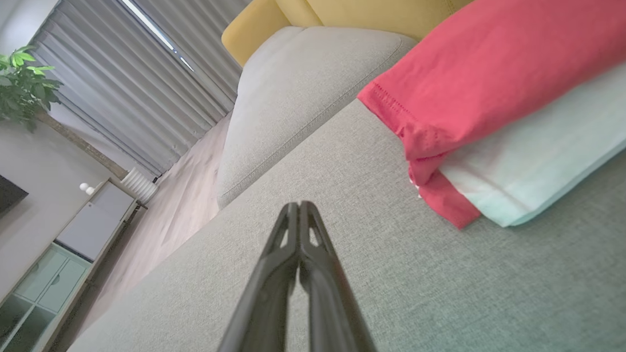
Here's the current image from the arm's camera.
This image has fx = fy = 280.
Q: Tell me how far into the scene pixel (x=170, y=82) sits, measured from the camera. Tell me briefly.
A: The distance from the camera to pixel (x=170, y=82) is 332.3 cm.
Q: What's the front-to-back distance from pixel (x=479, y=95) to pixel (x=71, y=246), relative to the camera? Answer in a sentence.
A: Along the optical axis, pixel (x=71, y=246) lies beyond pixel (x=479, y=95) by 178.7 cm.
Q: From the camera, how far is pixel (x=475, y=168)? Tell me briefly.
A: The camera depth at pixel (x=475, y=168) is 16.0 cm.
Q: Which is the more faraway one, pixel (x=566, y=37) or pixel (x=107, y=215)? Answer in a sentence.
A: Comparing how far pixel (x=566, y=37) and pixel (x=107, y=215) are from the camera, the farther is pixel (x=107, y=215).
Q: What's the distance from my viewpoint to pixel (x=547, y=162)? Tell me briefly.
A: The depth of pixel (x=547, y=162) is 14.0 cm.
